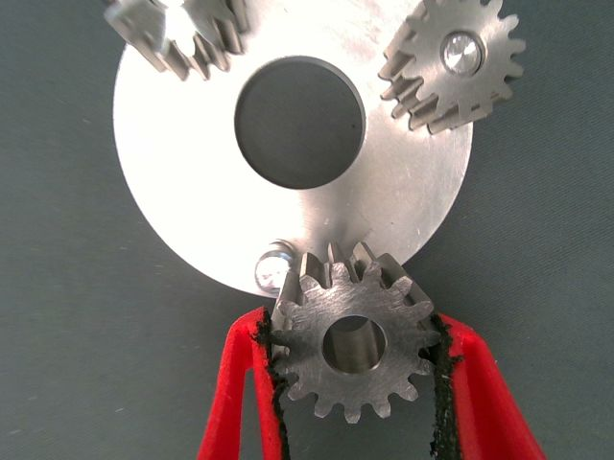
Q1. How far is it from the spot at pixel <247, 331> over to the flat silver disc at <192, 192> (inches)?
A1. 2.9 in

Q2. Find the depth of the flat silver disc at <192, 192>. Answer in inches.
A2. 5.6 in

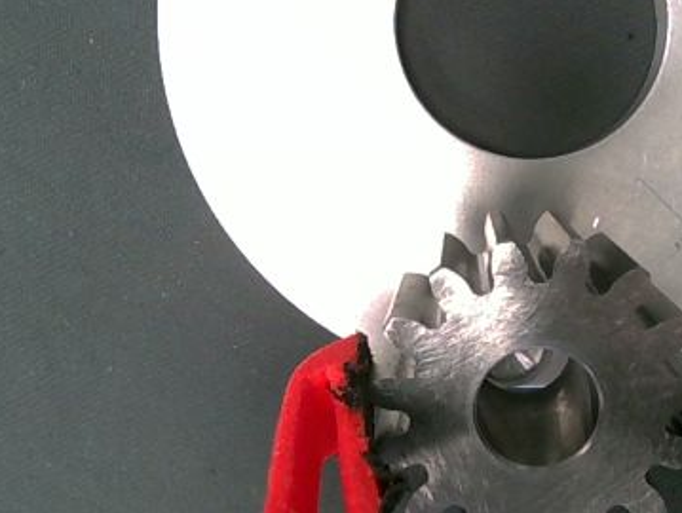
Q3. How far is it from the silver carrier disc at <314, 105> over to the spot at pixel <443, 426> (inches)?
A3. 2.7 in

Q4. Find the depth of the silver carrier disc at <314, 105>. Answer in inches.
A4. 5.3 in

